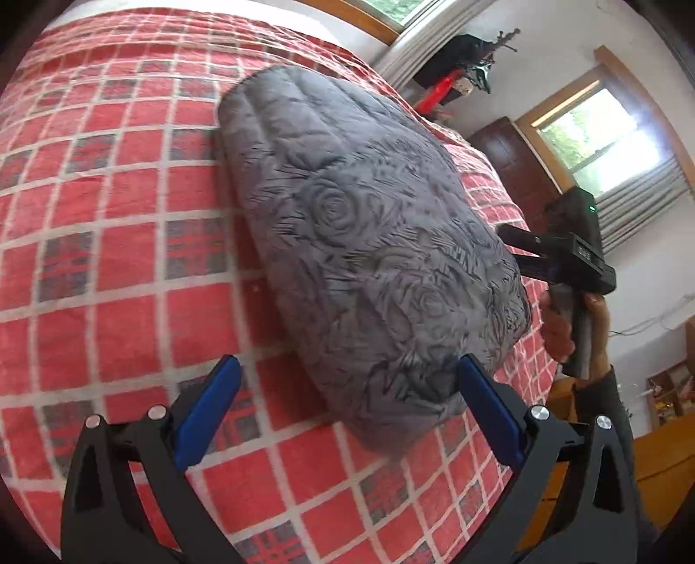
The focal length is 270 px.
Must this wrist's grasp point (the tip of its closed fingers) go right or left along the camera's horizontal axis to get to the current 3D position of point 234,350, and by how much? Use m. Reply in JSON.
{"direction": "left", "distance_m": 0.064}

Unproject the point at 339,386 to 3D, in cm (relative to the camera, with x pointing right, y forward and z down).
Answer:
(-0.4, 11.9, 4.8)

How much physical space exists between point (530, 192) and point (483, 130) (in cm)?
79.0

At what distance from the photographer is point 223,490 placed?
9.9 cm

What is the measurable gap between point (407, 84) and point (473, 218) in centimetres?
243.4

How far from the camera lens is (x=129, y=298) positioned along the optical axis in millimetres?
110

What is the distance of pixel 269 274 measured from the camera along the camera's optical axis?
0.14 meters

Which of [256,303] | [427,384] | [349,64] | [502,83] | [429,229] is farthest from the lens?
[502,83]

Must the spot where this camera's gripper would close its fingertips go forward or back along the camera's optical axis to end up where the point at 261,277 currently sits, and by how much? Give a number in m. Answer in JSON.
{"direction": "forward", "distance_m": 0.034}

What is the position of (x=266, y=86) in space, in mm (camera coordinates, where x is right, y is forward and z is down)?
(-63, 154, -152)

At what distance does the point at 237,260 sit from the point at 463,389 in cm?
14.8

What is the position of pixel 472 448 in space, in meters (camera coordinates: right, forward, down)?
(0.127, 0.216, 0.168)

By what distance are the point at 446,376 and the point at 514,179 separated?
2549mm

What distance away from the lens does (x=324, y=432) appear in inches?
5.81

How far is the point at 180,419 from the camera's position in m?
0.07

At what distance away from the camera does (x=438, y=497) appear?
0.555 feet

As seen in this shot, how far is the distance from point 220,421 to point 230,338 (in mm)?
59

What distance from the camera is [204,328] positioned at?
13.2 centimetres

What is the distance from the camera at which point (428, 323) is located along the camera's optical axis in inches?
4.49

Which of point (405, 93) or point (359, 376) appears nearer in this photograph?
point (359, 376)

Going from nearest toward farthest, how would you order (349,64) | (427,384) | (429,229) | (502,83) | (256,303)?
(427,384) → (429,229) → (256,303) → (349,64) → (502,83)

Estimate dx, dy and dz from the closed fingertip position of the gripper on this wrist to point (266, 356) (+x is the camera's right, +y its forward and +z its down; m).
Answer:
(-0.048, 0.017, 0.007)

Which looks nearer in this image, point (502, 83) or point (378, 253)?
point (378, 253)

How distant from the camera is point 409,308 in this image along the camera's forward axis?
0.376ft

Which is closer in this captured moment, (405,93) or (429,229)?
(429,229)

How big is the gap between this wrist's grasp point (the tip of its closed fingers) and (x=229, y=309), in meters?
0.07

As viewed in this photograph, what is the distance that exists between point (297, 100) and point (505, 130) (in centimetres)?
269.6
